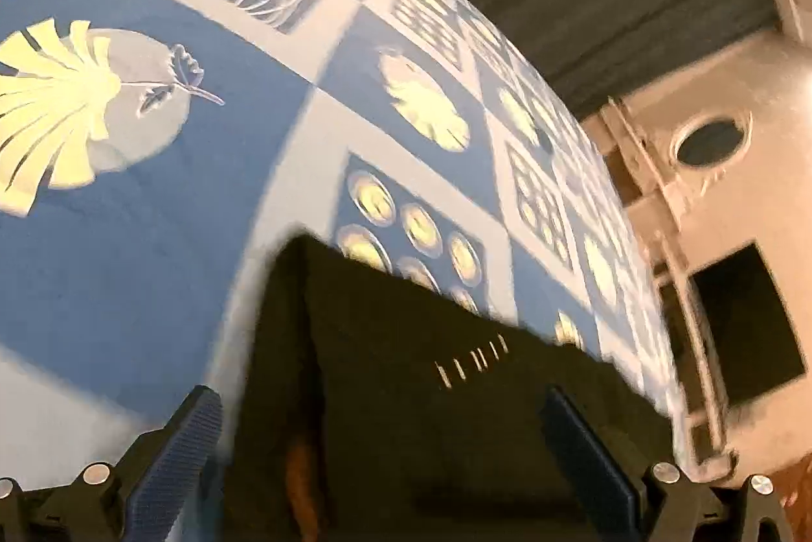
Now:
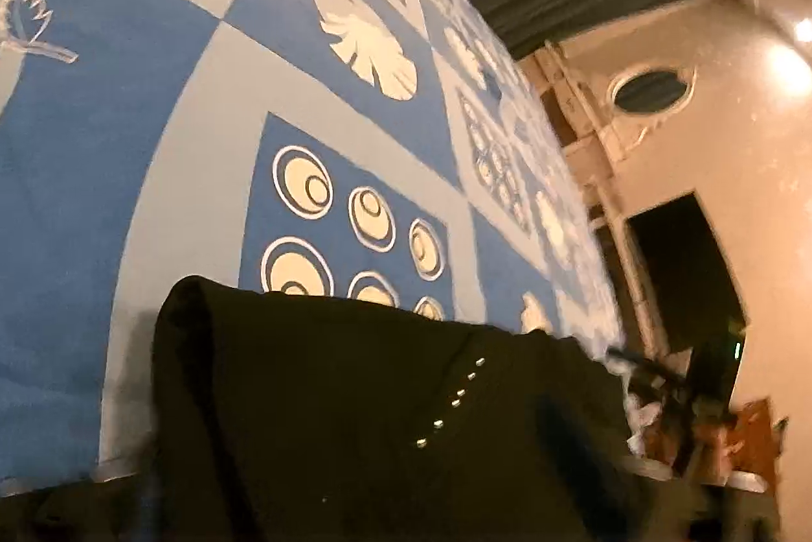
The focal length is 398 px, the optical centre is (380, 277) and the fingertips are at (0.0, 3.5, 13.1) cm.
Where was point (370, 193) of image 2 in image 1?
[422, 214]
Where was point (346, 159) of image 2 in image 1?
[406, 189]
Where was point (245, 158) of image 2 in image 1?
[331, 178]
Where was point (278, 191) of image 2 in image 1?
[356, 203]
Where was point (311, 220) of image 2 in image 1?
[379, 226]
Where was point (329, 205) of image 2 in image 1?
[391, 218]
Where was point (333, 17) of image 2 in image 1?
[397, 83]
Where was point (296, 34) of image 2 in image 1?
[368, 96]
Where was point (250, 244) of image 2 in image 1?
[336, 232]
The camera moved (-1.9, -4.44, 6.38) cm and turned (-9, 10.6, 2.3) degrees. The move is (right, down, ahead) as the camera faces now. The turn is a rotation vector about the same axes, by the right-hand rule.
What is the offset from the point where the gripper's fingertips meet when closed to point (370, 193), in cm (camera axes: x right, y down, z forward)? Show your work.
Match in image 1: (422, 214)
Lens distortion: small
With the camera's turn undone = (422, 214) rotated by (9, -10.6, -2.3) degrees = (344, 148)
Shift in y = 148 - 193 = -45 px
Pixels from centre = 148 - 277 = -129 px
Depth = (focal length * move down - pixels from centre * move ahead) / shift = (398 * (-4.44) - (-129) * 6.38) / (-45) = (-1767.12 - (-823.02)) / (-45) = -944.1 / (-45) = 21.0 cm
Right of the camera = (x - centre x) * depth / focal length = (370 - 380) * 21.0 / 398 = -0.5 cm
Down from the camera = (y - centre y) * depth / focal length = (193 - 277) * 21.0 / 398 = -4.4 cm
From the fingertips = (right, down, depth) - fingertips = (-0.5, -4.4, 21.0) - (0.0, 3.5, 13.1) = (-0.5, -7.9, 7.9) cm
Would closing now pinch that exact spot? no
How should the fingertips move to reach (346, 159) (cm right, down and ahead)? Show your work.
Match in image 1: (406, 189)
Lens distortion: small
With the camera's turn undone = (406, 189) rotated by (9, -10.6, -2.3) degrees = (326, 120)
Shift in y = 120 - 159 = -39 px
Pixels from centre = 120 - 277 = -157 px
Depth = (focal length * move down - pixels from centre * move ahead) / shift = (398 * (-4.44) - (-157) * 6.38) / (-39) = (-1767.12 - (-1001.66)) / (-39) = -765.46 / (-39) = 19.6 cm
Right of the camera: about -1.7 cm
Down from the camera: about -6.1 cm
From the fingertips = (right, down, depth) - fingertips = (-1.7, -6.1, 19.6) - (0.0, 3.5, 13.1) = (-1.7, -9.6, 6.5) cm
Would closing now pinch that exact spot? no
